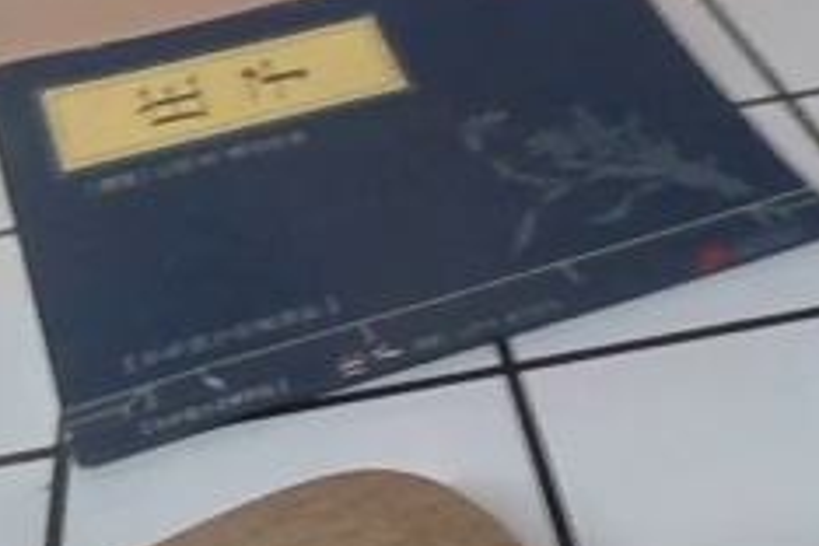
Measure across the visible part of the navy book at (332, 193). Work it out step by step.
True size ~ 18.1 cm
Endpoints: (28, 270), (721, 97)
Size in pixels = sqrt((721 - 28)**2 + (270 - 97)**2) = 714 px
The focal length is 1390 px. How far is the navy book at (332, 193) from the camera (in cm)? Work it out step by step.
Depth = focal length * true size / size in pixels = 1390 * 18.1 / 714 = 35.2 cm
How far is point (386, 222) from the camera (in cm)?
33.4
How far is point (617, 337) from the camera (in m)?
0.312
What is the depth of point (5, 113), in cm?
35.9
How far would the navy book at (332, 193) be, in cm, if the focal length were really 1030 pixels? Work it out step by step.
Depth = focal length * true size / size in pixels = 1030 * 18.1 / 714 = 26.1 cm
